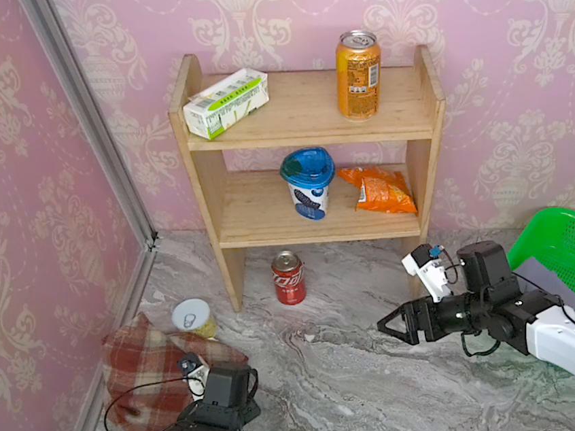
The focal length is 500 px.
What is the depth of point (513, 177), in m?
1.133
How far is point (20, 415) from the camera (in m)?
0.822
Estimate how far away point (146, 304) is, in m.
1.103
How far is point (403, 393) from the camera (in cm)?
96.3
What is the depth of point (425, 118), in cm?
79.5
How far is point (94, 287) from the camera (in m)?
1.045
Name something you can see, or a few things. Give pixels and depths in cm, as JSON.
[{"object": "yellow white can", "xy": [189, 315], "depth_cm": 101.2}, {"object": "wooden two-tier shelf", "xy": [296, 171], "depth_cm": 89.2}, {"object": "orange drink can", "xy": [359, 62], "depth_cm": 70.9}, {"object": "white green tissue box", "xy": [211, 112], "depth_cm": 73.1}, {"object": "red cola can", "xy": [287, 264], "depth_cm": 102.5}, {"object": "orange snack bag", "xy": [384, 189], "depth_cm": 92.3}]
